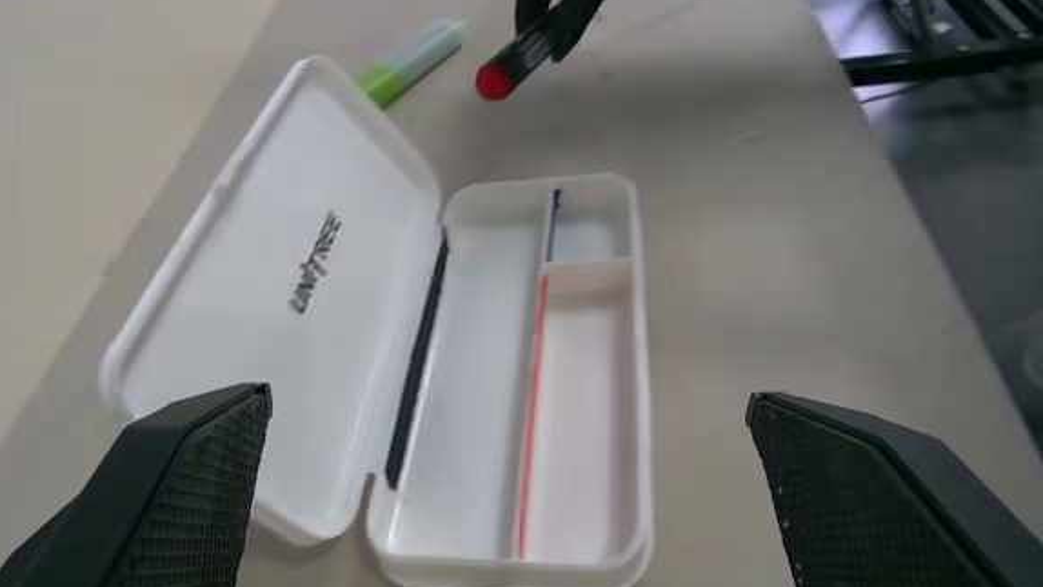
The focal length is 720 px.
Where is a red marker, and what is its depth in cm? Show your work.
Position in the image: (527, 49)
Edges: (481, 93), (548, 35)
Apparent span = √((548 − 481)² + (93 − 35)²) = 89 px
Physical span ≈ 4.1 cm
Depth = focal length × physical span ÷ apparent span = 720 × 4.1 ÷ 89 = 33.2 cm
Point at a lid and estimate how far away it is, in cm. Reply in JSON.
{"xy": [289, 286], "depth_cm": 24.0}
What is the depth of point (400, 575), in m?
0.220
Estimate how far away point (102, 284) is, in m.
0.368
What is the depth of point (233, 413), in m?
0.090
